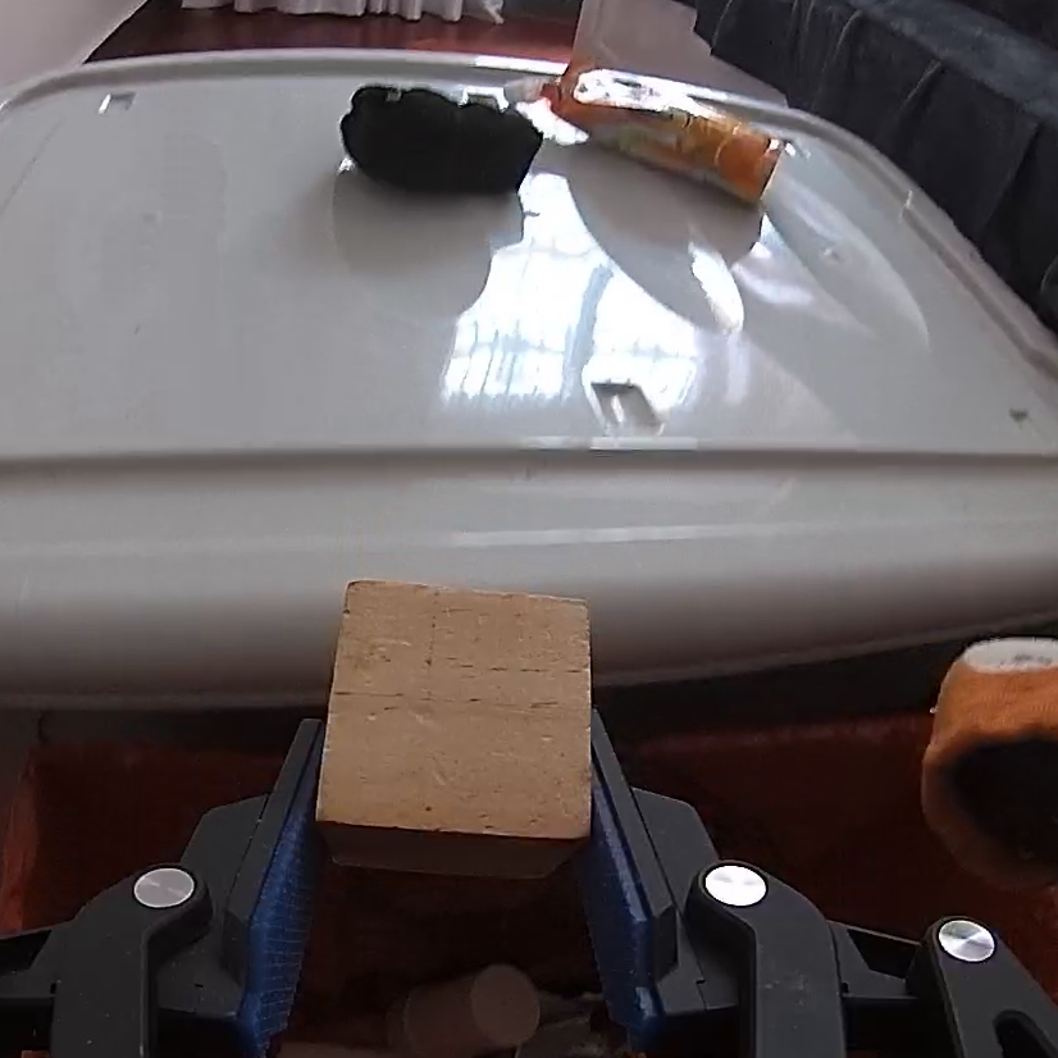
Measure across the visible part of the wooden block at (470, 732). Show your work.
Actual span: about 3.4 cm
Edge pixels: (329, 719), (587, 743)
Apparent span = sqrt((587 - 329)^2 + (743 - 719)^2) = 259 px
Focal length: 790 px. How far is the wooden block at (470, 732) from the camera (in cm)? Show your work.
Distance = focal length * actual span / apparent span = 790 * 3.4 / 259 = 10.4 cm
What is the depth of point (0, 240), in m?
0.289
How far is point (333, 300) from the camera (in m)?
0.283
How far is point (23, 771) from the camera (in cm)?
20.6
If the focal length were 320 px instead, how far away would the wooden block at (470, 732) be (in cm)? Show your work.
Distance = focal length * actual span / apparent span = 320 * 3.4 / 259 = 4.2 cm
